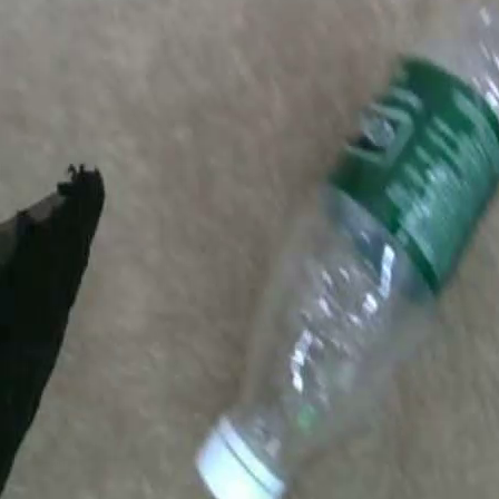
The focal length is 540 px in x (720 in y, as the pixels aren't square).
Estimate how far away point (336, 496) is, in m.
0.234
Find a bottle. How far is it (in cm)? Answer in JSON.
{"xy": [372, 250], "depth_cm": 19.9}
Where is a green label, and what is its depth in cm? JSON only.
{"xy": [424, 164], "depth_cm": 20.0}
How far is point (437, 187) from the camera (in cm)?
19.9
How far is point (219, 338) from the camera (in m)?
0.245
